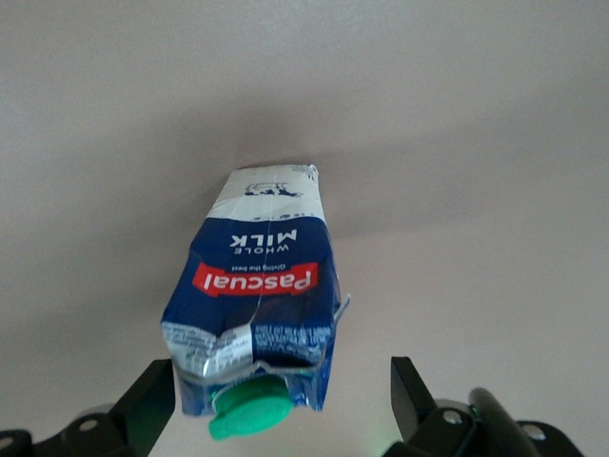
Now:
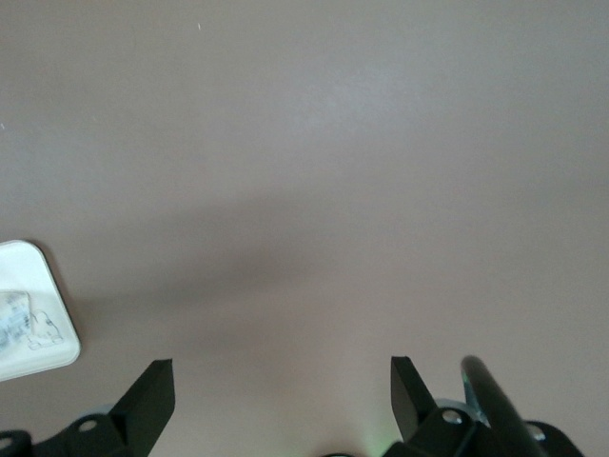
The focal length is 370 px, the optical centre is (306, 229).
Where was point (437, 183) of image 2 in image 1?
[468, 93]
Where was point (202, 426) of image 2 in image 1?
out of view
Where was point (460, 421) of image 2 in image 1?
on the gripper
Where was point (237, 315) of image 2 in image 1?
[157, 351]
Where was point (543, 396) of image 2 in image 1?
out of view
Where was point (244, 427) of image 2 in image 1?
out of view
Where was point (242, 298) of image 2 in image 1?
[157, 328]
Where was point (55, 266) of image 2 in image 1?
out of view
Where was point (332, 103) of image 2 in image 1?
out of view
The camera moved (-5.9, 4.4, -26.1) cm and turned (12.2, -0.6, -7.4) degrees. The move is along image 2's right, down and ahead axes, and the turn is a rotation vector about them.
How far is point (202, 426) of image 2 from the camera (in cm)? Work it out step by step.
In image 1: out of view, so can't triangulate
Estimated depth ~ 66.6 cm
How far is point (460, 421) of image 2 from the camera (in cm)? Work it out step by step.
In image 1: it moves with the camera, so can't triangulate
Estimated depth ~ 10.3 cm
